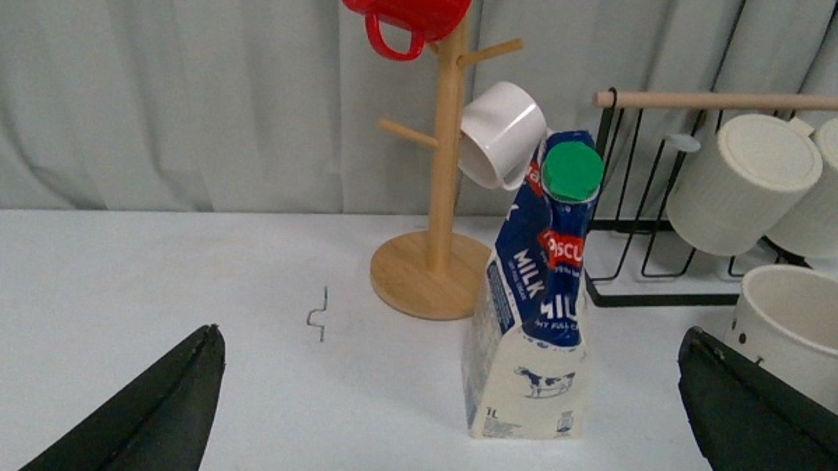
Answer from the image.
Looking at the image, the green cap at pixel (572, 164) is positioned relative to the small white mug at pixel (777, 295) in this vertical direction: up.
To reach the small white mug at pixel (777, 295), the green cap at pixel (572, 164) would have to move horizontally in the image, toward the right.
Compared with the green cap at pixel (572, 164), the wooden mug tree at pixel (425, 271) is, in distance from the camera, farther.
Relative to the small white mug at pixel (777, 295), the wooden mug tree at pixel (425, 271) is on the left in the image.
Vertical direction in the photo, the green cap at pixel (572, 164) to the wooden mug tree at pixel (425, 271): down.
